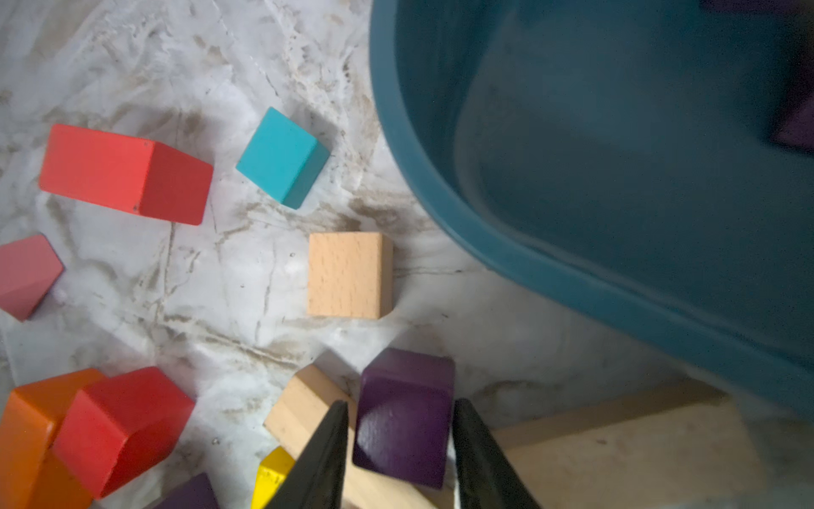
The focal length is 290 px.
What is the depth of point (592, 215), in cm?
10.5
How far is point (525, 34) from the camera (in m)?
0.113
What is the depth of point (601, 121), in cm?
10.6
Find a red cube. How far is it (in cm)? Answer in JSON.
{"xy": [128, 414], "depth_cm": 11.5}
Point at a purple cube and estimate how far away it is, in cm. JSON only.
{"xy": [408, 382], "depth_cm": 8.6}
